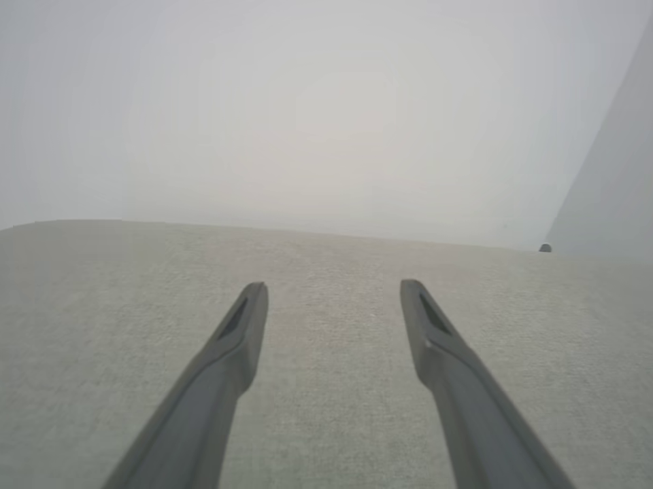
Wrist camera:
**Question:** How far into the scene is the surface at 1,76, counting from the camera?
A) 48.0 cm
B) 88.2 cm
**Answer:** A

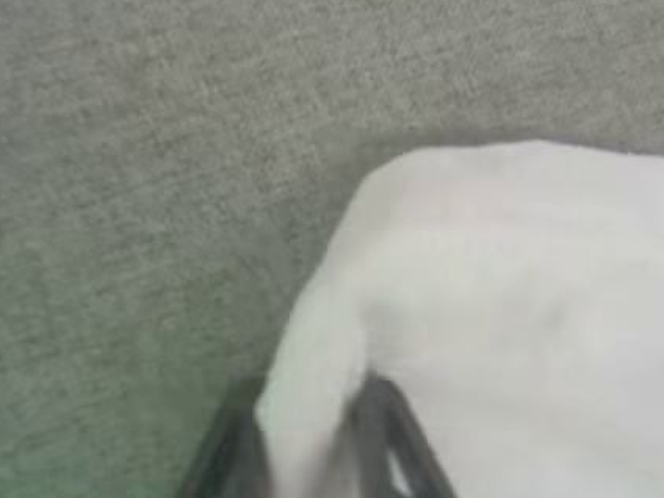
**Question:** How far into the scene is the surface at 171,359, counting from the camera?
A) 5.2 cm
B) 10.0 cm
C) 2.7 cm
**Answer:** B

